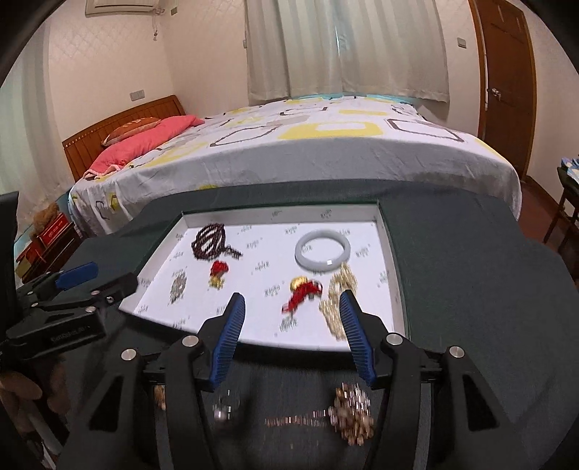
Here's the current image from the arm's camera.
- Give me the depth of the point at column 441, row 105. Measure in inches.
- About 49.2 in from the camera.
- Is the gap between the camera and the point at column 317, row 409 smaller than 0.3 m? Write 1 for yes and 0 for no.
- 1
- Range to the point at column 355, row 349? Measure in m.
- It's about 0.085 m away.
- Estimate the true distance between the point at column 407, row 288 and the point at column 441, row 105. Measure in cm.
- ~191.2 cm
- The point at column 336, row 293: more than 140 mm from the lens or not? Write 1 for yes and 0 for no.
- 1
